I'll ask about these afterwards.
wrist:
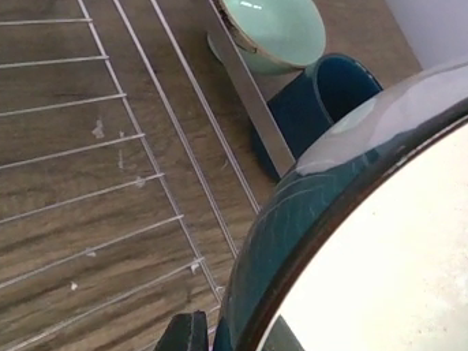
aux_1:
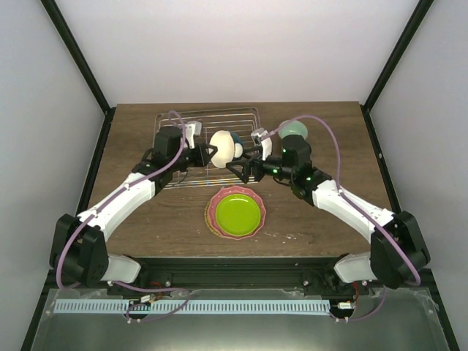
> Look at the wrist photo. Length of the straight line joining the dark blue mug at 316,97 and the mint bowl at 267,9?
5.5 in
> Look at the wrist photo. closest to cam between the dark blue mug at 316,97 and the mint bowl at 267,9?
the dark blue mug
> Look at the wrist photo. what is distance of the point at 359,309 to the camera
4.5 in
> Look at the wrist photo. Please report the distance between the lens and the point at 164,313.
13.3 in
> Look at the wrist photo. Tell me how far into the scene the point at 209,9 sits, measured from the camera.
12.0 in
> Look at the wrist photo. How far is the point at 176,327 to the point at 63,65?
12.5 in
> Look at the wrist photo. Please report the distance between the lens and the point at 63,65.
14.4 in
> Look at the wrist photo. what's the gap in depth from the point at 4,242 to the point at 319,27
6.9 in
